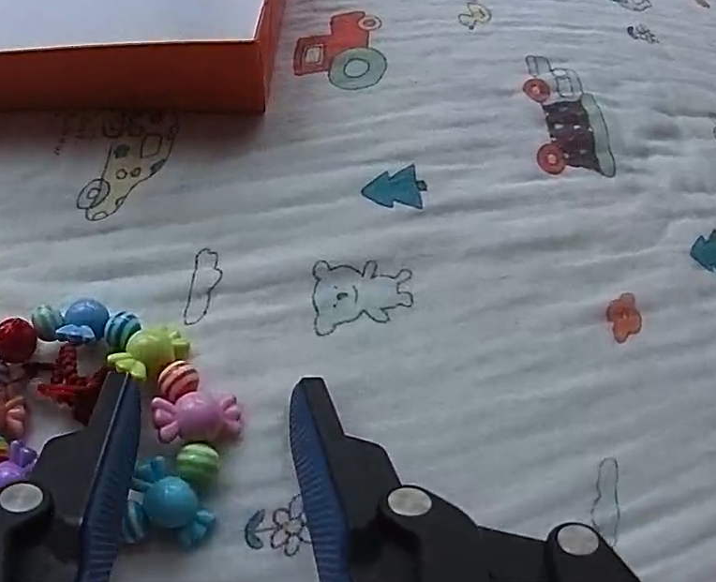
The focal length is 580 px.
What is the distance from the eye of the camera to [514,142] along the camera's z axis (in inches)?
6.97

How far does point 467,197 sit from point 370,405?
6.8 centimetres

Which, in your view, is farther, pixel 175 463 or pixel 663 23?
pixel 663 23

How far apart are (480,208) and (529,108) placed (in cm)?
5.0

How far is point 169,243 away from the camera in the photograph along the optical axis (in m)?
0.15

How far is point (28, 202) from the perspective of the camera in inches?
6.09

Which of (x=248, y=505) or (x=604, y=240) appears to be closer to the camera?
(x=248, y=505)

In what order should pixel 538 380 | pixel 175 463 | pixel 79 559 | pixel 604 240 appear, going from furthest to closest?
pixel 604 240, pixel 538 380, pixel 175 463, pixel 79 559

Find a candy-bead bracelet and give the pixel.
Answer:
[86, 391]

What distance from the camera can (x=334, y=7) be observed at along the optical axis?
208 mm

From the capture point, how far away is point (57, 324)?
12.5 cm

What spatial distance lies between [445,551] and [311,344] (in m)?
0.07

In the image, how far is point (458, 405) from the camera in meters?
0.13

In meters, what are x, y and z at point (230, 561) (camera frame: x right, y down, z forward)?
(-0.024, 0.059, 0.113)

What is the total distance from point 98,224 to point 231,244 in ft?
0.13

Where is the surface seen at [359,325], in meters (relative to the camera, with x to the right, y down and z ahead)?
(0.000, 0.009, 0.143)

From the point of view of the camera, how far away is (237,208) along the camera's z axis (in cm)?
15.8

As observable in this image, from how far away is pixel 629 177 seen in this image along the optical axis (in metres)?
0.17
